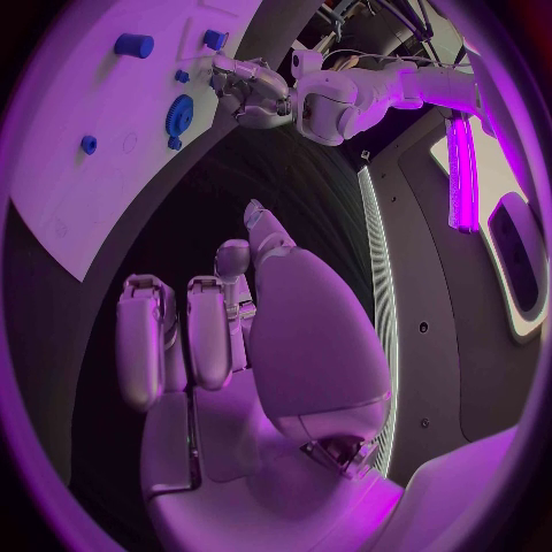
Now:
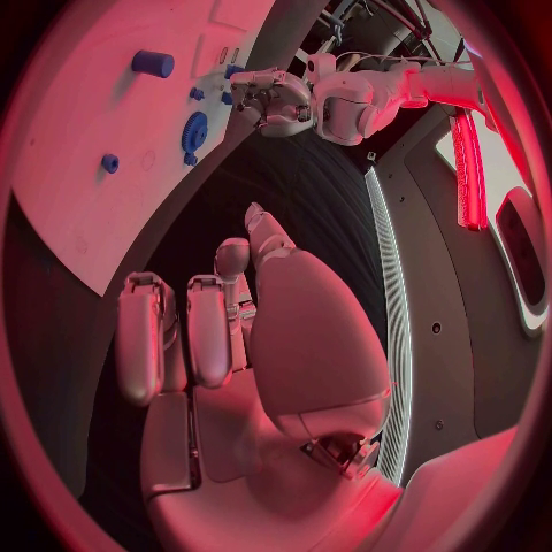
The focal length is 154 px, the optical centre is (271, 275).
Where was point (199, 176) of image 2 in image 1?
[185, 162]
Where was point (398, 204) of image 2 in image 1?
[390, 203]
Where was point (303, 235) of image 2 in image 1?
[291, 229]
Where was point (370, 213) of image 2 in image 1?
[362, 211]
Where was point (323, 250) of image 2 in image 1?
[312, 244]
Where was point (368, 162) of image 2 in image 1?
[362, 161]
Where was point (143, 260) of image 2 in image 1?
[125, 246]
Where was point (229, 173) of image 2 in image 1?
[219, 162]
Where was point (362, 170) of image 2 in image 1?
[356, 168]
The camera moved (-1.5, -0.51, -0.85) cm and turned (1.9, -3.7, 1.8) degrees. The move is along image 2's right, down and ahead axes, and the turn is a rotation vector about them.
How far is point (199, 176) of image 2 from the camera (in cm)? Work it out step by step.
Match in image 1: (185, 162)
Lens distortion: too large to triangulate
Depth: about 33.3 cm
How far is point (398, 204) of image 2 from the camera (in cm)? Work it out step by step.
Match in image 1: (390, 203)
Lens distortion: too large to triangulate
Depth: about 157.6 cm
